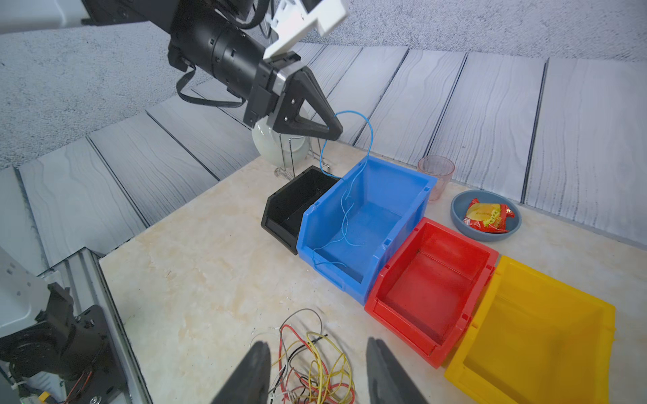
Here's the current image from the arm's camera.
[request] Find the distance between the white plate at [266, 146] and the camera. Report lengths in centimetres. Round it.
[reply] Close to 56 centimetres.
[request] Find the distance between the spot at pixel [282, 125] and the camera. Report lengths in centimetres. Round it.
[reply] Close to 26 centimetres.
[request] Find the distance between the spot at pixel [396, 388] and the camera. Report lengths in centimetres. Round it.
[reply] Close to 7 centimetres.
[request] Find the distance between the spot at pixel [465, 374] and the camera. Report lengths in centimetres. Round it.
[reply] Close to 27 centimetres.
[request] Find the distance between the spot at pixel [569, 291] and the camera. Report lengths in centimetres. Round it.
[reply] Close to 29 centimetres.
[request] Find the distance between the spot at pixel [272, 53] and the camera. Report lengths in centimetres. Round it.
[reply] Close to 22 centimetres.
